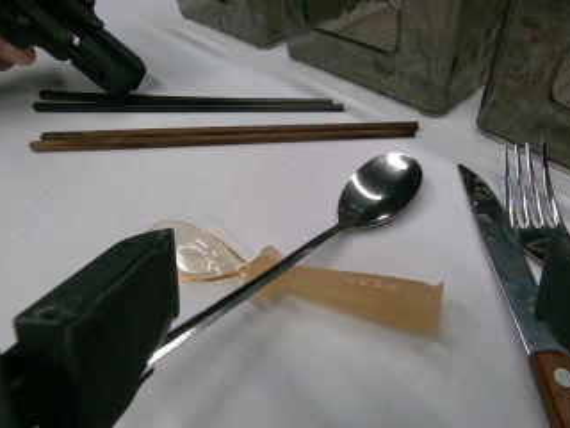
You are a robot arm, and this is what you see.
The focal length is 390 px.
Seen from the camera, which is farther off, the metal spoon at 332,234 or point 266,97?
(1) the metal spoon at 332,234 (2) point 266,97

2

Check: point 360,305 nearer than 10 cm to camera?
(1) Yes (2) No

2

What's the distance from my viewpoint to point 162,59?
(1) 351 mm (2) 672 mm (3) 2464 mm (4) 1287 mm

1

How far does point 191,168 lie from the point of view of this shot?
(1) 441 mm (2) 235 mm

2

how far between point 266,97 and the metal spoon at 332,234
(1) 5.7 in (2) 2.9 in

1

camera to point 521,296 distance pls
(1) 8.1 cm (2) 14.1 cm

2

